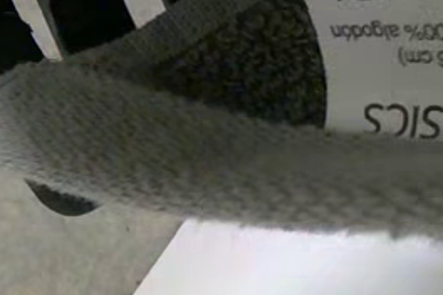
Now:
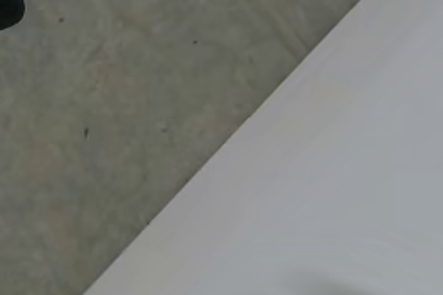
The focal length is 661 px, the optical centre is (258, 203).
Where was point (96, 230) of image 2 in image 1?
out of view
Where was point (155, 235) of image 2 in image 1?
out of view
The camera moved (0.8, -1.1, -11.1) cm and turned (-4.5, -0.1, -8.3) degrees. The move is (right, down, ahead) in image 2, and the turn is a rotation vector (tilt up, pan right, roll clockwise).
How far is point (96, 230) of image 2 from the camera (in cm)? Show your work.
In image 1: out of view, so can't triangulate
Depth by eye ≈ 59.5 cm
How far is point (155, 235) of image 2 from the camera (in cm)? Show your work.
In image 1: out of view, so can't triangulate
Depth by eye ≈ 57.6 cm
